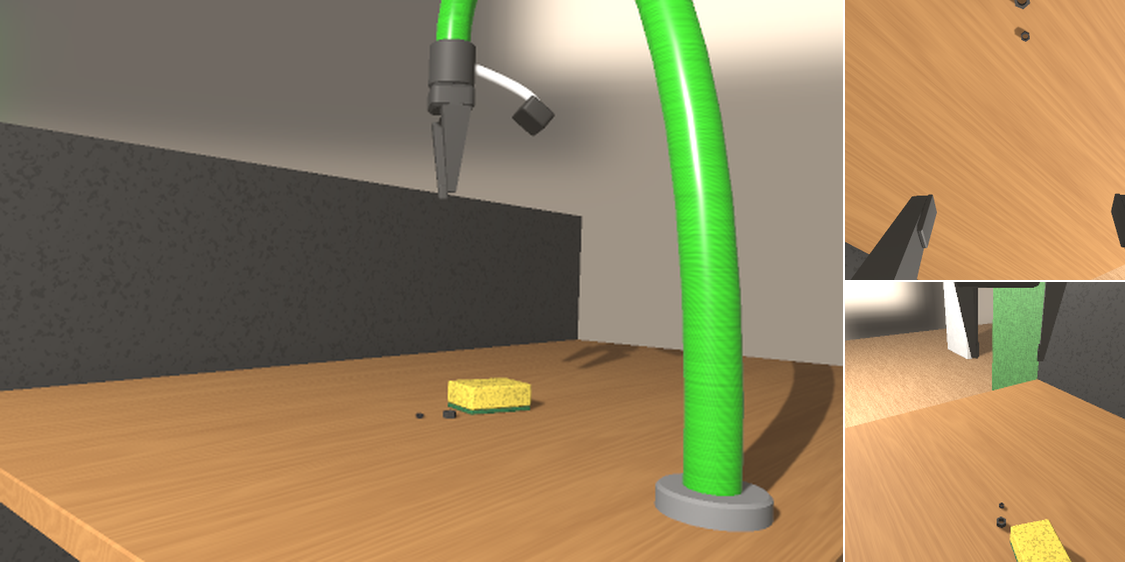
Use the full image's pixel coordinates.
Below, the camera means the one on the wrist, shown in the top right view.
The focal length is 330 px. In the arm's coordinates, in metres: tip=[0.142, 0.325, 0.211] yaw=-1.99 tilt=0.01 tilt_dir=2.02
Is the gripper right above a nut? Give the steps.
Nut: at (1017, 3)
Where the gripper would land: (1024, 11)
Gap right in the picture ≈ -0.007 m
Gap up in the picture ≈ 0.011 m
Picture right, in the arm's axes = (cos(yaw), sin(yaw)) = (cos(-1.99), sin(-1.99)) = (-0.407, -0.913)
Picture up, in the arm's axes = (-sin(yaw), cos(yaw)) = (0.913, -0.407)
Move = gap right × picture right + gap up × picture up = -0.007 × (-0.407, -0.913) + 0.011 × (0.913, -0.407) = (0.013, 0.002) m
New position = tip + move = (0.142, 0.325) + (0.013, 0.002) = (0.155, 0.327) m
Length of the move = √(0.013² + 0.002²) = 0.013 m
Lined up (within 0.02 m)? 0.013 < 0.02, so yes
